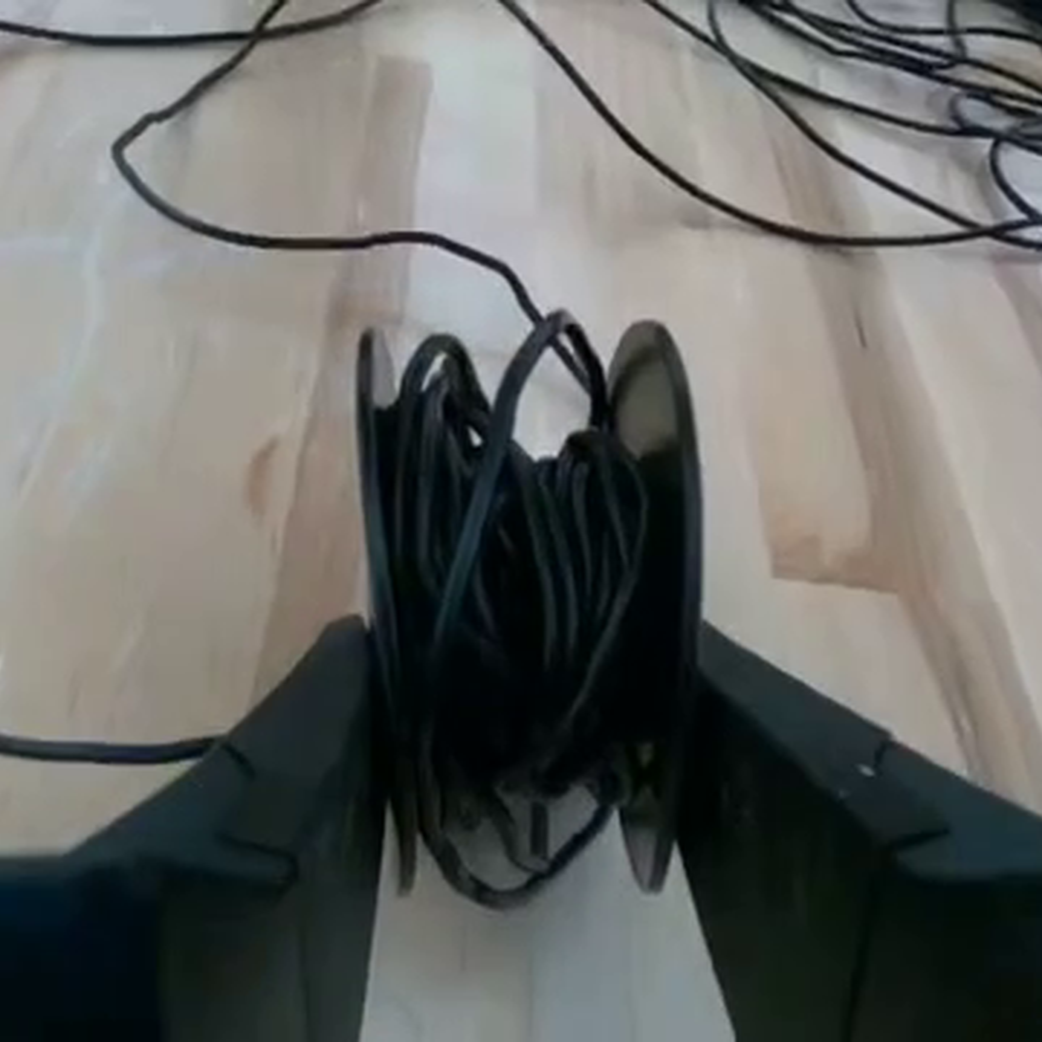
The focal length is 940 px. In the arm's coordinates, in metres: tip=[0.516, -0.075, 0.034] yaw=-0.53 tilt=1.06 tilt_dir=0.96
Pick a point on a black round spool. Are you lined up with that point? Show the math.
Black round spool: pixel (649, 389)
Where the gripper would land if lowered straight down: (522, 675)
Gap right in the picture ≈ 0.011 m
Gap up in the picture ≈ 0.026 m
Picture right, in the arm's axes = (cos(yaw), sin(yaw)) = (cos(-0.53), sin(-0.53)) = (0.863, -0.506)
Picture up, in the arm's axes = (-sin(yaw), cos(yaw)) = (0.506, 0.863)
Move = gap right * picture right + gap up * picture up = 0.011 * (0.863, -0.506) + 0.026 * (0.506, 0.863) = (0.023, 0.017) m
Target = tip + move = (0.516, -0.075) + (0.023, 0.017) = (0.539, -0.058) m
Distance to move = sqrt(0.023^2 + 0.017^2) = 0.029 m
Lined up (within 0.02 m)? 0.029 >= 0.02, so no
